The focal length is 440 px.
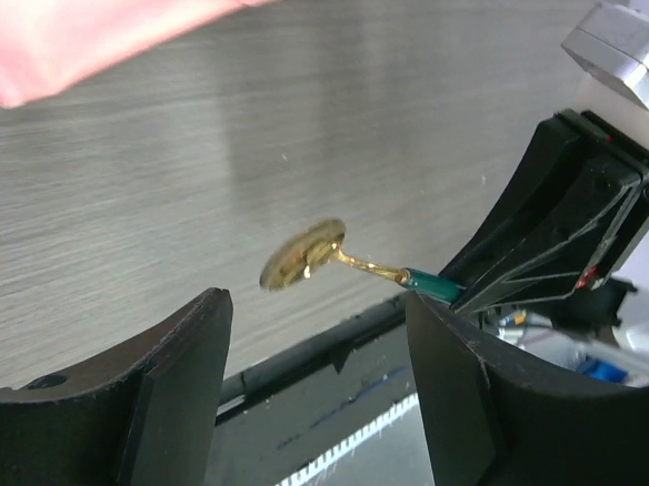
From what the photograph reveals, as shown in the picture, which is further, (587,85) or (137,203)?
(137,203)

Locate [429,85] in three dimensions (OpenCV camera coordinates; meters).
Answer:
(0.104, -0.156, 0.431)

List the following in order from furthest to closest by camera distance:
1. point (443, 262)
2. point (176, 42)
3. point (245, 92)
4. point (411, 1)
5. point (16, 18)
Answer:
point (443, 262) > point (411, 1) > point (245, 92) > point (176, 42) > point (16, 18)

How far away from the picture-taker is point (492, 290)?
259 mm

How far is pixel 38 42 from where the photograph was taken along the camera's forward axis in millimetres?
226

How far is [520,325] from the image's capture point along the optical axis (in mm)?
606

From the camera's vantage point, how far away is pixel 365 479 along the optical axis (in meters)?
0.53

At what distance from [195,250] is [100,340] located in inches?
3.48

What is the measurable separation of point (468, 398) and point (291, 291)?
31.0cm

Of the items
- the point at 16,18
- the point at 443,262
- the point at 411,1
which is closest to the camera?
the point at 16,18

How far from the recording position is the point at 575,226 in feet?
0.74

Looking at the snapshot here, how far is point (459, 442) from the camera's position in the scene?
92 millimetres

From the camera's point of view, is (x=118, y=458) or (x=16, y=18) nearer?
(x=118, y=458)

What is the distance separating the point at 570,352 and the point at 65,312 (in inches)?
34.05

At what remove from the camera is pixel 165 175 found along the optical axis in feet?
0.98

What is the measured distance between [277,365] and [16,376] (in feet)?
0.67

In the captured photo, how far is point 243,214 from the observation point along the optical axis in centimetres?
34.3

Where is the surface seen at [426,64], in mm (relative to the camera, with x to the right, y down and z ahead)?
(99, -173, 420)

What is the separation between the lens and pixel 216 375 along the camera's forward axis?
12.6cm

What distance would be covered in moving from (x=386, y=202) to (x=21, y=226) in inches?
11.87

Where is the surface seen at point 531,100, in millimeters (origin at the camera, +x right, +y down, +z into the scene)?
(264, -182, 548)

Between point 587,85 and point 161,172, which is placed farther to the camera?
point 161,172

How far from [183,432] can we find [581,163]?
0.23 meters
